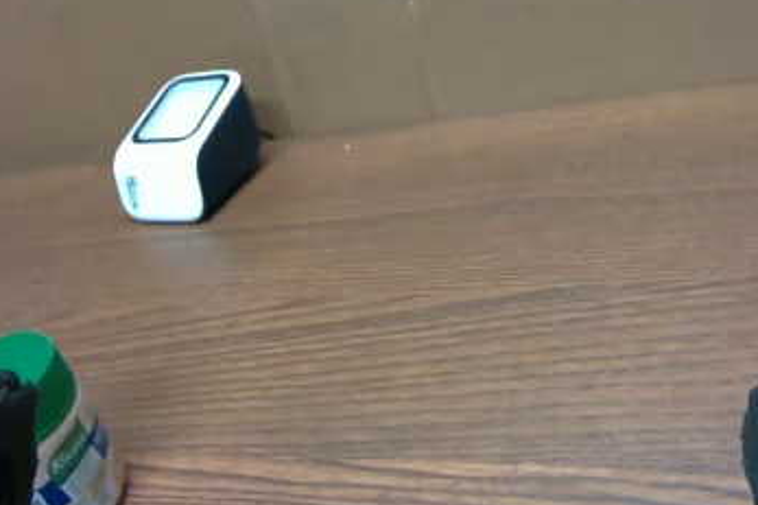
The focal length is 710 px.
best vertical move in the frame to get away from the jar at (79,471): up
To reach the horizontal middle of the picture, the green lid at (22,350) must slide right.
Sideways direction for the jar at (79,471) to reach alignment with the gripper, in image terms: right.
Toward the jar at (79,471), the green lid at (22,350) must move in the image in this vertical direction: down.
